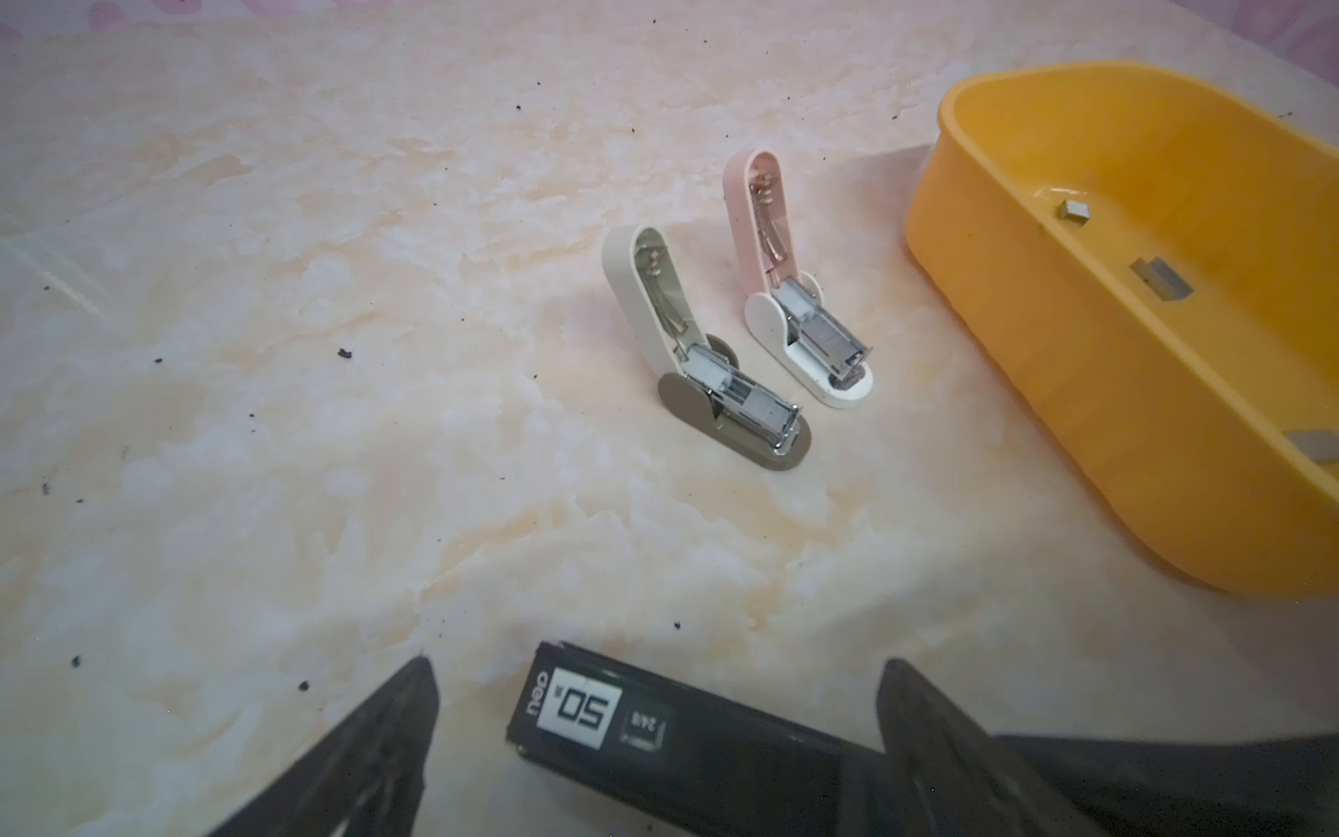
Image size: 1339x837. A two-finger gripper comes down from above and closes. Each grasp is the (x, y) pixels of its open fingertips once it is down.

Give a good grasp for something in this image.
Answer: [[673, 432], [748, 337]]

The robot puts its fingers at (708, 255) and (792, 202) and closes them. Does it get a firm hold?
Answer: Yes

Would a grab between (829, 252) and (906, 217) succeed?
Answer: No

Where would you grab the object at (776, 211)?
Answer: [[744, 335], [835, 277]]

